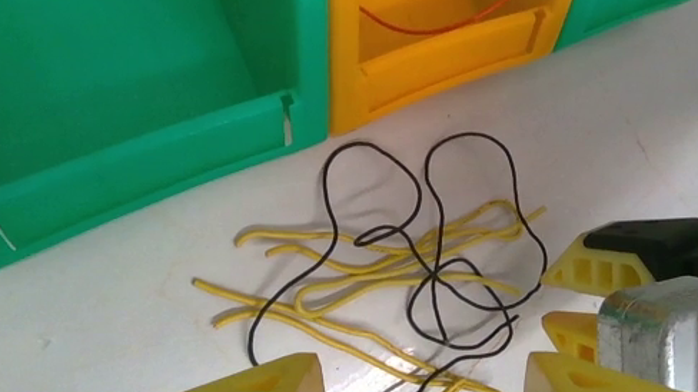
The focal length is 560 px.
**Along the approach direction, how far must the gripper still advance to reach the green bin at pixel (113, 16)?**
14.2 cm

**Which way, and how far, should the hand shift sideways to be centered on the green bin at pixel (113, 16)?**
11.4 cm left

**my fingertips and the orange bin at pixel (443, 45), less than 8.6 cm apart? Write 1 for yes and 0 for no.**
0

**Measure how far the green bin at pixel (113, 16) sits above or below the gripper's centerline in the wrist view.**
3.4 cm up

